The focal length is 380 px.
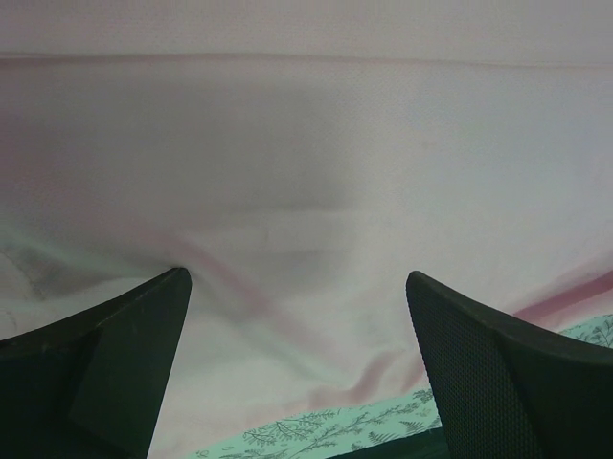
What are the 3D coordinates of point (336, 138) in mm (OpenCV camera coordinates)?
(15, -38, 151)

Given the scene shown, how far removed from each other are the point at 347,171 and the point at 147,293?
94 millimetres

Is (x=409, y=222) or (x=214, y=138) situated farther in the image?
(x=409, y=222)

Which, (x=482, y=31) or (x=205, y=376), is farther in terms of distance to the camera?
(x=205, y=376)

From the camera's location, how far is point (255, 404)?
0.24 meters

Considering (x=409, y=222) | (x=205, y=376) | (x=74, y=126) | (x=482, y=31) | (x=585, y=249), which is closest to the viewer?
(x=74, y=126)

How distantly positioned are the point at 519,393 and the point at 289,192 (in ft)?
0.36

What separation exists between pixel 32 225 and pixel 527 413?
0.16 m

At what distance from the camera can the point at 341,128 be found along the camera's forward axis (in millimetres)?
149

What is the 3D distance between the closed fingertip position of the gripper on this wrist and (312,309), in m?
0.06

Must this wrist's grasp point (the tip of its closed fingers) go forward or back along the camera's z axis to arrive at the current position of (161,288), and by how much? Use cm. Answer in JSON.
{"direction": "back", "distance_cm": 2.8}

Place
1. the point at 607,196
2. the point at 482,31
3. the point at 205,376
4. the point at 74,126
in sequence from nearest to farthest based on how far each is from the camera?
the point at 74,126 → the point at 482,31 → the point at 205,376 → the point at 607,196

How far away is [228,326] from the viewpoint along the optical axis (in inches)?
7.65

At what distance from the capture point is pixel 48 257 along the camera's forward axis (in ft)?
0.47

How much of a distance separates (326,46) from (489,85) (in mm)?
78

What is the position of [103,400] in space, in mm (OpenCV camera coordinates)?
(-45, 39, 87)

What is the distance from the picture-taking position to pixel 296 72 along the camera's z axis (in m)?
0.13

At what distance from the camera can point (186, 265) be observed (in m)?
0.16

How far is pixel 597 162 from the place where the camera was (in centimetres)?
21.0

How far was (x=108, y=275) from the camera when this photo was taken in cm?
15.5

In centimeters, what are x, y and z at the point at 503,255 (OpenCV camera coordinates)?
(12.8, 1.4, 23.4)

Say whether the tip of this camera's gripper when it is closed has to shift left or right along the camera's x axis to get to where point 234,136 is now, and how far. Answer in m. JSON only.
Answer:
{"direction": "left", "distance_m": 0.022}

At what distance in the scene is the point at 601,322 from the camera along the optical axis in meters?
0.35

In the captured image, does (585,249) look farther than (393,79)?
Yes

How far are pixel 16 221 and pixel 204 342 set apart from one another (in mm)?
103

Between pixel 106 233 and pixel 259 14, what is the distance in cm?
9.6

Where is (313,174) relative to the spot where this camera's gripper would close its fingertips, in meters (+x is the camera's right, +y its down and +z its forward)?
(0.008, -0.042, 0.008)
